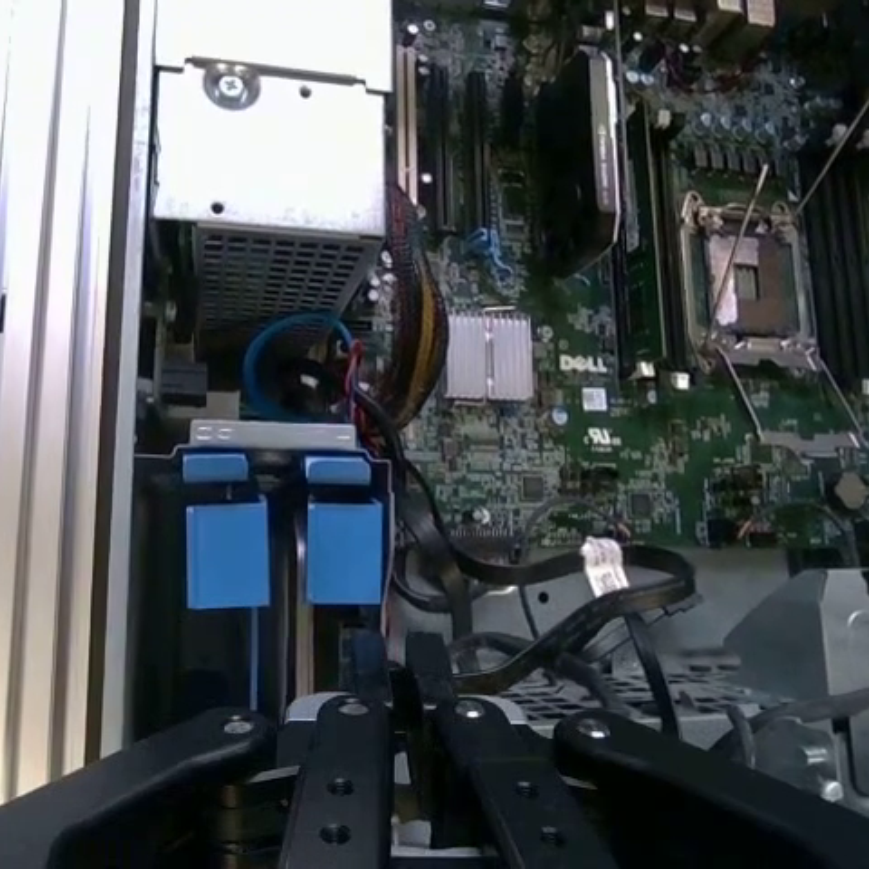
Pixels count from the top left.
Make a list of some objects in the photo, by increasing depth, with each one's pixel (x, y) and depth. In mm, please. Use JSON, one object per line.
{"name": "silver metal power supply", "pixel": [270, 113], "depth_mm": 194}
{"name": "black cable", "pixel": [743, 730], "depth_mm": 215}
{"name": "blue cable", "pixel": [263, 406], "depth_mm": 257}
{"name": "black cable", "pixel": [641, 639], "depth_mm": 273}
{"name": "black cable", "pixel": [435, 601], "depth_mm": 325}
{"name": "blue cable", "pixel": [484, 243], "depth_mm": 347}
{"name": "black RAM slot", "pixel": [437, 190], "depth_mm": 352}
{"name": "black RAM slot", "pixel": [477, 145], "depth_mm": 360}
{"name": "black RAM slot", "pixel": [670, 281], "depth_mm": 371}
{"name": "black cable", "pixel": [849, 553], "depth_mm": 375}

